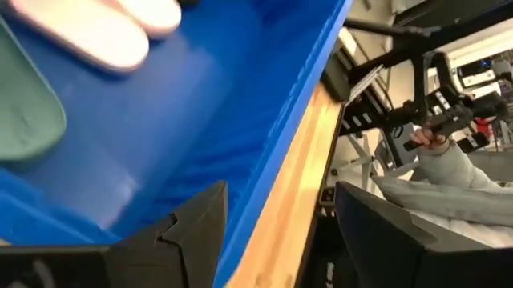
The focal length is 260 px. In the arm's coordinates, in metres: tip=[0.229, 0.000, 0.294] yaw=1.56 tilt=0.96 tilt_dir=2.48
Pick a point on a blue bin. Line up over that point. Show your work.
Blue bin: pixel (182, 125)
Going straight down, the gripper lands at: (113, 224)
Gap right in the picture ≈ 0.070 m
Gap up in the picture ≈ 0.153 m
Picture right, in the arm's axes = (cos(yaw), sin(yaw)) = (cos(1.56), sin(1.56)) = (0.011, 1.000)
Picture up, in the arm's axes = (-sin(yaw), cos(yaw)) = (-1.000, 0.011)
Move = gap right · picture right + gap up · picture up = 0.070 · (0.011, 1.000) + 0.153 · (-1.000, 0.011) = (-0.152, 0.072) m
New position = tip + move = (0.229, 0.000) + (-0.152, 0.072) = (0.077, 0.072) m
Distance to move = √((-0.152)² + 0.072²) = 0.168 m
Lined up before moving (within 0.02 m)? 0.168 ≥ 0.02, so no
